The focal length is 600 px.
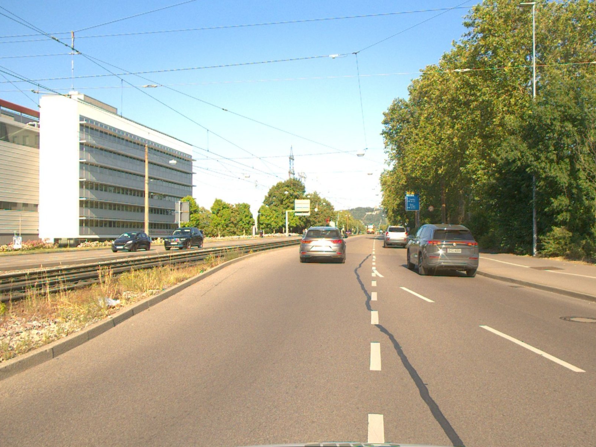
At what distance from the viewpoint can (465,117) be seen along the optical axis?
3336cm

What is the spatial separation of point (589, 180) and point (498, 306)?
1757cm

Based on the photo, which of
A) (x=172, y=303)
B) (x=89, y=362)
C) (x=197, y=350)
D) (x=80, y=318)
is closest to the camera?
(x=89, y=362)

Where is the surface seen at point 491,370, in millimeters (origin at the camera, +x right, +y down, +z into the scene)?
(2079, 1503, 6380)

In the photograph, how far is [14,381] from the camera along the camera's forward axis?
19.3 feet

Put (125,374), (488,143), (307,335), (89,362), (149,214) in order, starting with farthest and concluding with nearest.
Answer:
(149,214)
(488,143)
(307,335)
(89,362)
(125,374)

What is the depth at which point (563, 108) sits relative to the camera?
84.2 feet

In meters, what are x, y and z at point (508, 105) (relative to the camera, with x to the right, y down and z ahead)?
(11.71, -6.26, 33.04)

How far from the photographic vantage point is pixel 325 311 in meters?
10.7

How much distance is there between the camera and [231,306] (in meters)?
11.2

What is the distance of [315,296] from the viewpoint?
12853 millimetres

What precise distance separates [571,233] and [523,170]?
22.7ft

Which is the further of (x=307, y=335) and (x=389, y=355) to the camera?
(x=307, y=335)

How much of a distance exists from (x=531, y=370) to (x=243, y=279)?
36.3ft

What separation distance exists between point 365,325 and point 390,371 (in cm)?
284

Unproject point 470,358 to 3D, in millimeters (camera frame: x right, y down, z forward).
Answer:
(2006, 1502, 6943)

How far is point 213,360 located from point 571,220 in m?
23.7

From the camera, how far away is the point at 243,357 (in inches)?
271

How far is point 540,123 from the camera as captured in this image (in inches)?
1028

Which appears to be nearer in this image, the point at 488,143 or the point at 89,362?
the point at 89,362

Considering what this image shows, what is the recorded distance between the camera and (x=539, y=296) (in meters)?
13.6

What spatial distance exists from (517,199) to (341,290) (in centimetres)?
2107

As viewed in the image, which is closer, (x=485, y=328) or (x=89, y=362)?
(x=89, y=362)
